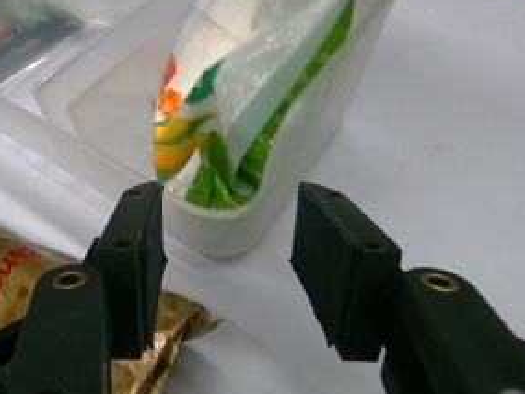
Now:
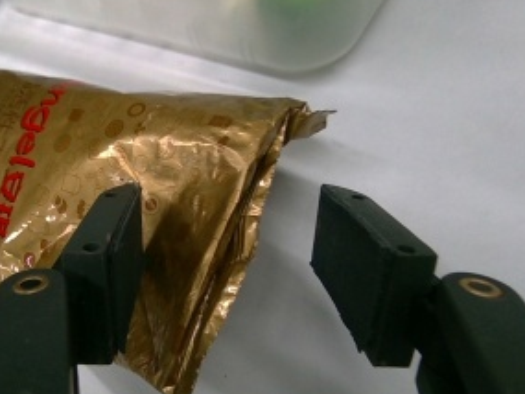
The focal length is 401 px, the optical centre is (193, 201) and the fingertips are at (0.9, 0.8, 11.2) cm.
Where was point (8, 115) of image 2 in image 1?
out of view
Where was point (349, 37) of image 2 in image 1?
[256, 236]
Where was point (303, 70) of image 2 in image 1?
[221, 255]
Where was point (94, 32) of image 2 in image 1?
[53, 164]
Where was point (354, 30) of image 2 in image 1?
[261, 230]
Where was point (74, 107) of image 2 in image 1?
[22, 285]
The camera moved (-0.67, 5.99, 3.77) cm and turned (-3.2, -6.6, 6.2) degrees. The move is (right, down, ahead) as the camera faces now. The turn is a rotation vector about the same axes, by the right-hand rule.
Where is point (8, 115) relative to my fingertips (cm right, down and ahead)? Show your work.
Same point in image 1: out of view, so can't triangulate
Depth ~ 13.9 cm
Right of the camera = (x - centre x) * depth / focal length = (8 - 193) * 13.9 / 401 = -6.4 cm
Down from the camera = (y - centre y) * depth / focal length = (115 - 201) * 13.9 / 401 = -3.0 cm
Offset = (right, down, depth) - fingertips = (-6.4, -3.0, 13.9) - (0.9, 0.8, 11.2) = (-7.3, -3.8, 2.7) cm
Would closing now pinch that exact spot? no
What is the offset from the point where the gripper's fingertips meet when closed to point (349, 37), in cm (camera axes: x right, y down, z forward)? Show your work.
Same point in image 1: (256, 236)
Lens distortion: small
Corrected for the turn = (256, 236) rotated by (3.2, 6.6, -6.2) degrees = (306, 204)
Parallax in y = 204 - 37 = 167 px
Pixels from centre = 204 - 201 = 3 px
Depth = (focal length * move down - pixels from centre * move ahead) / parallax = (401 * 5.99 - 3 * 3.77) / 167 = (2401.99 - 11.31) / 167 = 2390.68 / 167 = 14.3 cm
Right of the camera = (x - centre x) * depth / focal length = (349 - 193) * 14.3 / 401 = 5.6 cm
Down from the camera = (y - centre y) * depth / focal length = (37 - 201) * 14.3 / 401 = -5.8 cm
Offset = (right, down, depth) - fingertips = (5.6, -5.8, 14.3) - (0.9, 0.8, 11.2) = (4.7, -6.6, 3.1) cm
Would closing now pinch that exact spot? no
